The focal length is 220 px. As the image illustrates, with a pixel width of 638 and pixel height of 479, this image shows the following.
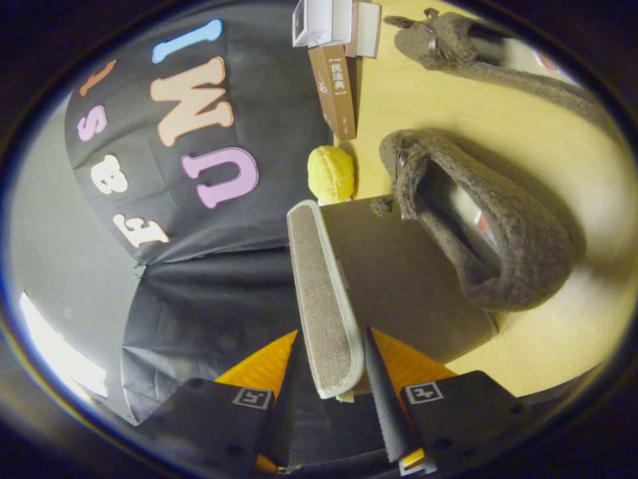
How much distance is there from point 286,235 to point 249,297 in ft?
1.402

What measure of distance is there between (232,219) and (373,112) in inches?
35.54

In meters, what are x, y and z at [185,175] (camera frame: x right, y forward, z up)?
(-0.592, 0.799, 0.328)

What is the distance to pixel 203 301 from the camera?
2.892 feet

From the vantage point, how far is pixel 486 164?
0.455ft

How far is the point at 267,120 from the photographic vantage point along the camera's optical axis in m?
0.679

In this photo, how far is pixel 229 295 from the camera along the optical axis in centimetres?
91.3

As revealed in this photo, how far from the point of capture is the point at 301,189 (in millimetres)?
956

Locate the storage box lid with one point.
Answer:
(322, 293)

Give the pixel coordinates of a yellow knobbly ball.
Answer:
(331, 174)

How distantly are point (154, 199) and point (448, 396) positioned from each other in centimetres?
122.8

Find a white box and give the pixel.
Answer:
(322,20)

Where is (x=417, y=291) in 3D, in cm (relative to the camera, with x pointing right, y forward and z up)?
(9.0, 18.1, -5.4)

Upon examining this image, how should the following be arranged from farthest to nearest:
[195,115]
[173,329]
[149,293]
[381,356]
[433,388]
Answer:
[149,293]
[173,329]
[195,115]
[381,356]
[433,388]

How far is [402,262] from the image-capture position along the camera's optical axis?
20.6cm

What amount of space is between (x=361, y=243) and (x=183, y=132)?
871 mm

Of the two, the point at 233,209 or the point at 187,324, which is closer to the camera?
the point at 187,324

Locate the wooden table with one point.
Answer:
(541, 153)

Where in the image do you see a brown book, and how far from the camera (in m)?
(335, 86), 0.315 m

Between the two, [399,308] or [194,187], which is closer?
[399,308]

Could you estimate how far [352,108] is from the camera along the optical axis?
1.202ft

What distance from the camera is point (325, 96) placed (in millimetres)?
391
